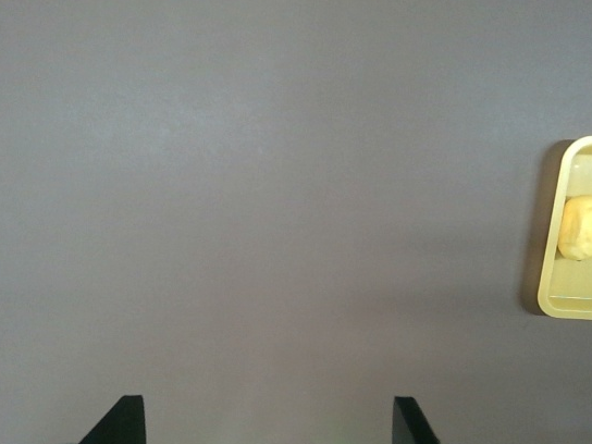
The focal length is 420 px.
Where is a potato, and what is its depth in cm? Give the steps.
Pixel: (587, 222)
Edge pixels: (579, 259), (591, 196)
Apparent size = √((591 - 579)² + (259 - 196)²) = 64 px
Actual size ≈ 8.7 cm
Depth = focal length × actual size / apparent size = 420 × 8.7 / 64 = 57.1 cm
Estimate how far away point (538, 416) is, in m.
0.667
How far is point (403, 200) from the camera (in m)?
0.610
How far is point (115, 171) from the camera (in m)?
0.623
